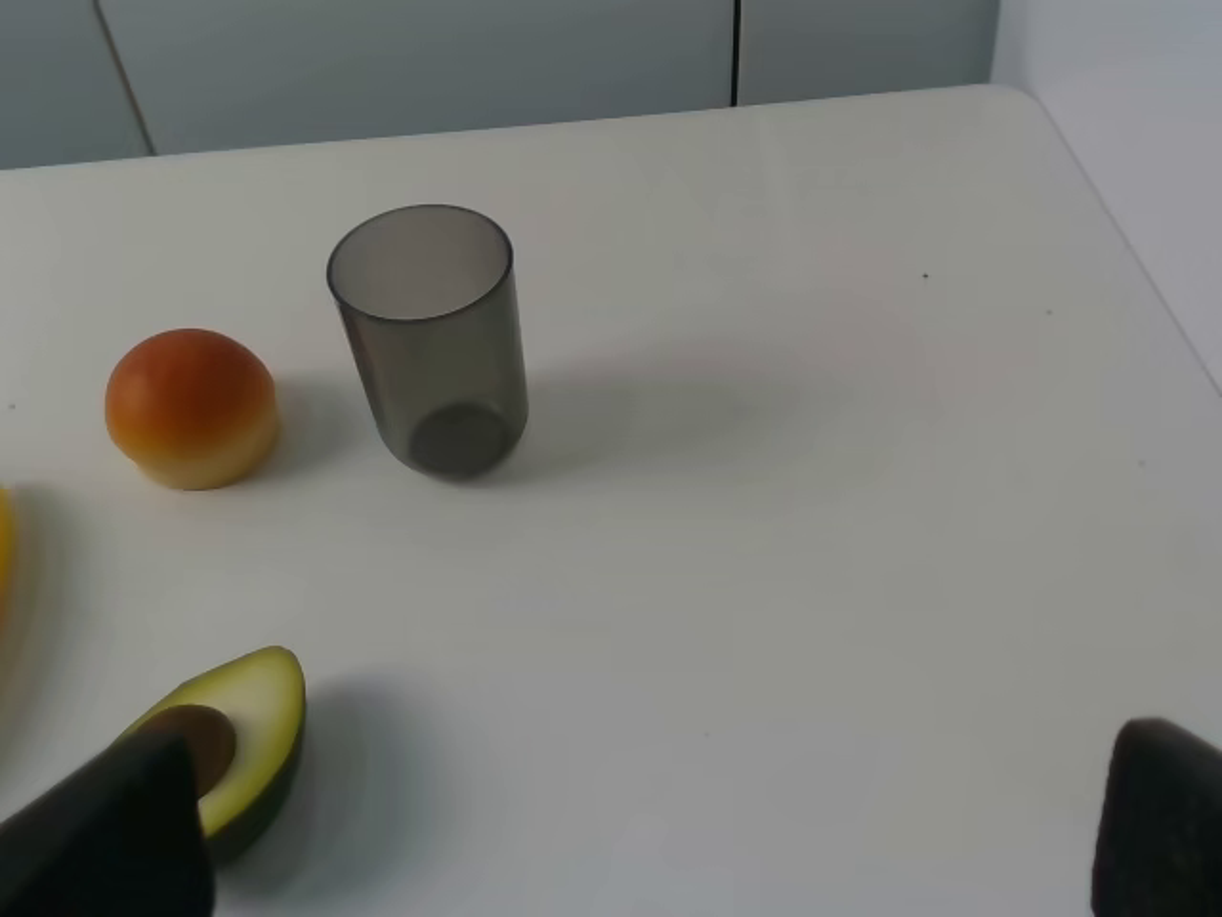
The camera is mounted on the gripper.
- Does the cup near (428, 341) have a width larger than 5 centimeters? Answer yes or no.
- Yes
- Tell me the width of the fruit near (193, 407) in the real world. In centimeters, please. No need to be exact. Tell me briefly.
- Measured across, the fruit near (193, 407) comes to 7 centimeters.
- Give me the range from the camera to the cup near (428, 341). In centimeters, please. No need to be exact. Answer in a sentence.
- From the lens, the cup near (428, 341) is about 41 centimeters away.
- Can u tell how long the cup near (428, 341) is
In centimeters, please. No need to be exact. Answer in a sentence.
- The longest visible dimension of the cup near (428, 341) is 11 centimeters.
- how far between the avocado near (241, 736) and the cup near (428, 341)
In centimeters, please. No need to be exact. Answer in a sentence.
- In the real scene, the avocado near (241, 736) and the cup near (428, 341) are separated by 15 centimeters, point to point.
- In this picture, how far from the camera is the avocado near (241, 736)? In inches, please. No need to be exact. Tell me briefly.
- The avocado near (241, 736) is at a depth of 15 inches.
